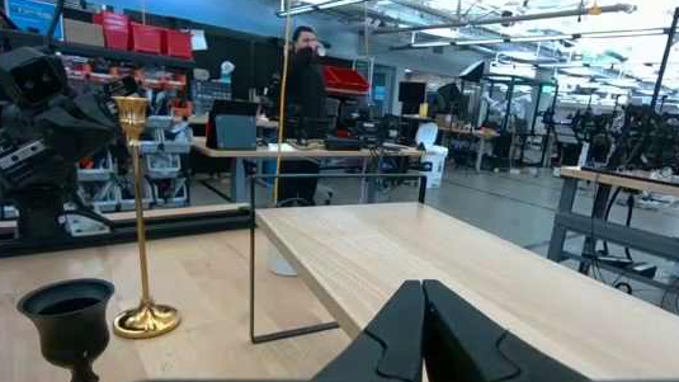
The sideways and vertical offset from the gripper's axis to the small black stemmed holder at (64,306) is 14.7 cm left and 3.9 cm down.
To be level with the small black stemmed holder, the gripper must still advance 5.6 cm.
